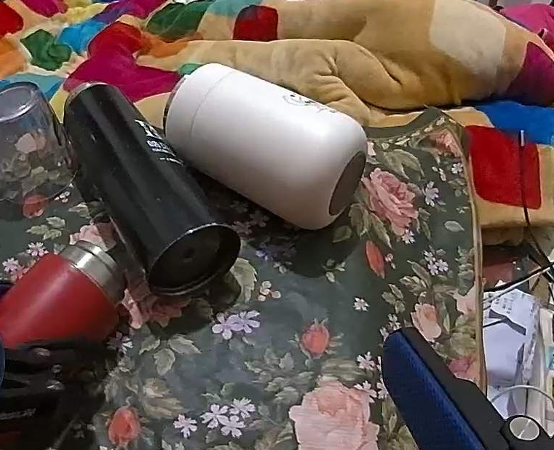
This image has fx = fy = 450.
How far is point column 483, row 13 from where the picture was taken? Say it as you would aloud.
Answer: six hundred two millimetres
Where in the image can you see a red cup? Write "absent" for anything that's not in the picture.
Answer: column 57, row 301
Farther one, the white flask located at column 265, row 144 or point column 216, row 60? Write "absent" for anything that's not in the picture.
Answer: point column 216, row 60
Depth estimate for the black flask, please. Say it as you would aloud. Write "absent" for anything that's not in the picture.
Answer: two hundred sixty-four millimetres
